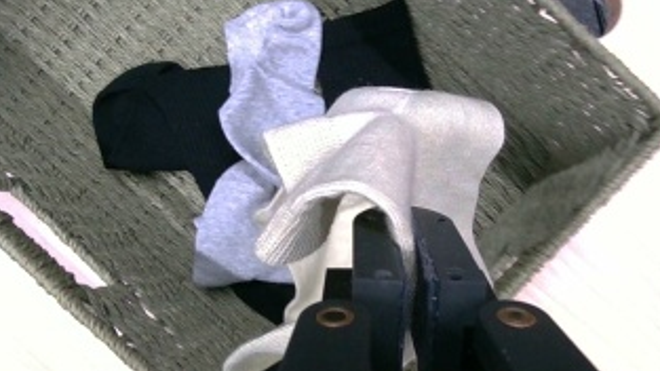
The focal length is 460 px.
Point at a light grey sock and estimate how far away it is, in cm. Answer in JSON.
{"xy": [273, 36], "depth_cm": 29.8}
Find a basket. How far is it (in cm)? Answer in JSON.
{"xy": [76, 22], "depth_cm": 32.4}
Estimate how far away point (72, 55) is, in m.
0.324
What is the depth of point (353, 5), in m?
0.320
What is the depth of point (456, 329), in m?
0.081
